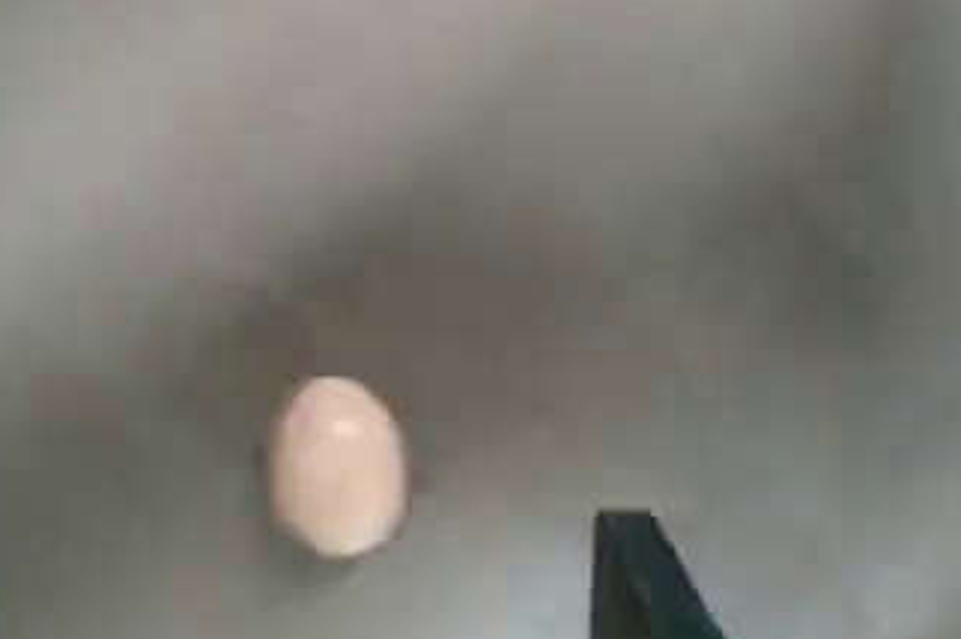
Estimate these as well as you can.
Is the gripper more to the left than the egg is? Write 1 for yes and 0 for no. 1
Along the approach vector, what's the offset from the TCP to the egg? It's 220 mm.
